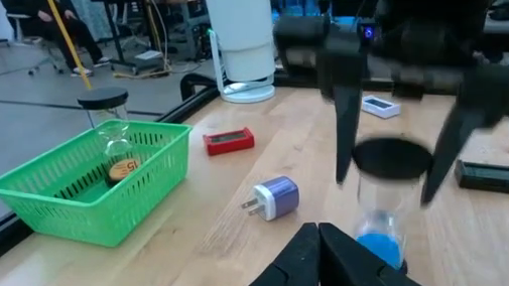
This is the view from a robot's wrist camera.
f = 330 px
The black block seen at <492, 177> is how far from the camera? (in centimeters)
32.9 cm
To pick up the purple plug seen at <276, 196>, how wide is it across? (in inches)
1.4 in
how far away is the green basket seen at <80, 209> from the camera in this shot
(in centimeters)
24.2 cm
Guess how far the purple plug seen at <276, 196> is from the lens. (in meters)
0.291 m
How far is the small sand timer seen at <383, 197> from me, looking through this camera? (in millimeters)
186 mm
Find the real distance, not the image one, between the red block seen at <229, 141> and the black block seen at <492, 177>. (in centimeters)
29.9 cm
